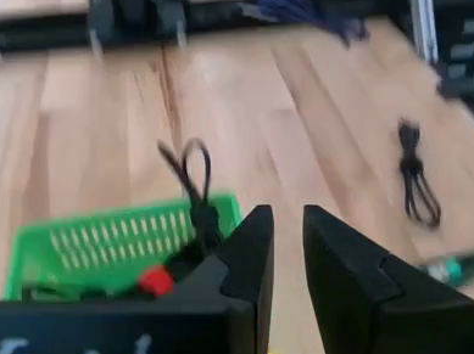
The green plastic basket seen at (x=93, y=251) lands on which side, left or right, if the image is flipped side-to-side?
(A) right
(B) left
Answer:
(A) right
If a curtain were drawn across the photo starting from the right edge, would the green plastic basket seen at (x=93, y=251) be hidden before the centre is?
(A) no
(B) yes
Answer:
(A) no
